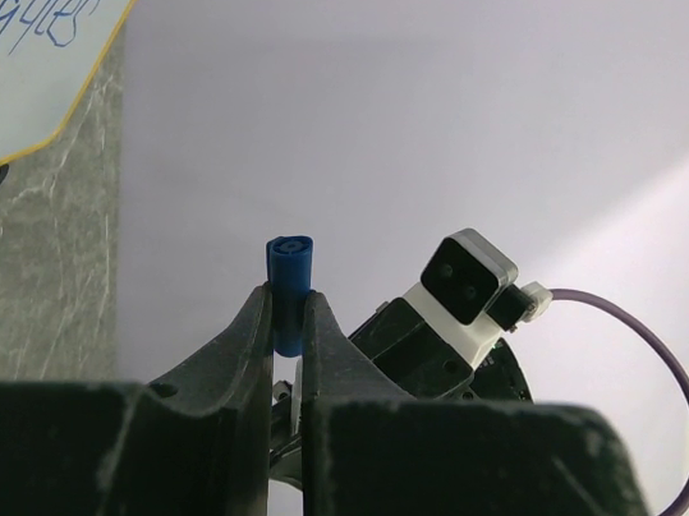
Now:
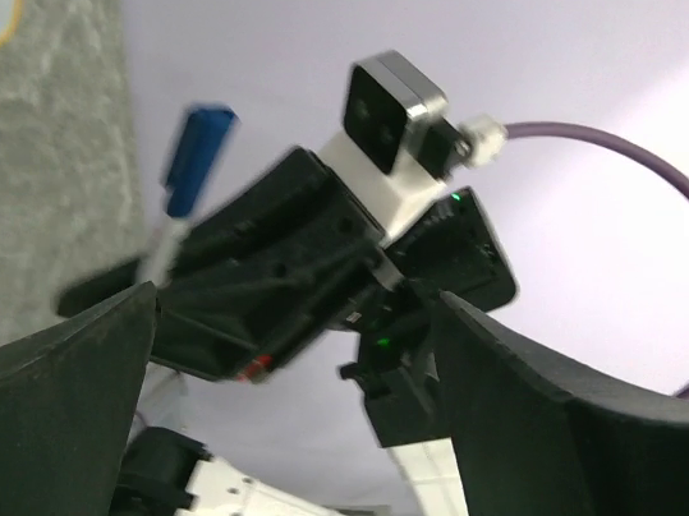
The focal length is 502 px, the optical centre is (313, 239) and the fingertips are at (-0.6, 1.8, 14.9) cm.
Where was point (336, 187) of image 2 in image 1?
[429, 332]
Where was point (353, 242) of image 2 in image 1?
[458, 381]
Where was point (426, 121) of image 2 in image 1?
[504, 286]
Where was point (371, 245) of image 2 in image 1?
[466, 384]
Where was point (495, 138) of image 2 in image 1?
[547, 301]
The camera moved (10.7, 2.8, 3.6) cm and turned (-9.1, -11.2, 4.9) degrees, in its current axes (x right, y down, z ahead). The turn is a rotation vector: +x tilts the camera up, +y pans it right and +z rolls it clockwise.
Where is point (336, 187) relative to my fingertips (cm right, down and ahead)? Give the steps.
Match in image 1: (429, 332)
Lens distortion: small
Corrected for the turn = (429, 332) rotated by (9.1, 11.2, -4.9) degrees = (541, 240)
Shift in x = 541 - 336 = 205 px
Pixels from centre = 541 - 313 = 228 px
Depth = (focal length * move right - pixels from centre * move ahead) / shift = (502 * 10.7 - 228 * 3.6) / 205 = (5371.4 - 820.8) / 205 = 4550.6 / 205 = 22.2 cm
Right of the camera = (x - centre x) * depth / focal length = (336 - 313) * 22.2 / 502 = 1.0 cm
Down from the camera = (y - centre y) * depth / focal length = (187 - 239) * 22.2 / 502 = -2.3 cm
From the fingertips = (right, down, depth) - fingertips = (1.0, -2.3, 22.2) - (-0.6, 1.8, 14.9) = (1.6, -4.1, 7.3) cm
Would the fingertips close on that exact spot? no
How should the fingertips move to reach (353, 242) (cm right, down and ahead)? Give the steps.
Match in image 1: (458, 381)
Lens distortion: small
Corrected for the turn = (458, 381) rotated by (9.1, 11.2, -4.9) degrees = (575, 288)
Shift in x = 575 - 353 = 222 px
Pixels from centre = 575 - 313 = 262 px
Depth = (focal length * move right - pixels from centre * move ahead) / shift = (502 * 10.7 - 262 * 3.6) / 222 = (5371.4 - 943.2) / 222 = 4428.2 / 222 = 19.9 cm
Right of the camera = (x - centre x) * depth / focal length = (353 - 313) * 19.9 / 502 = 1.6 cm
Down from the camera = (y - centre y) * depth / focal length = (242 - 239) * 19.9 / 502 = 0.1 cm
From the fingertips = (right, down, depth) - fingertips = (1.6, 0.1, 19.9) - (-0.6, 1.8, 14.9) = (2.2, -1.7, 5.0) cm
Would the fingertips close on that exact spot? no
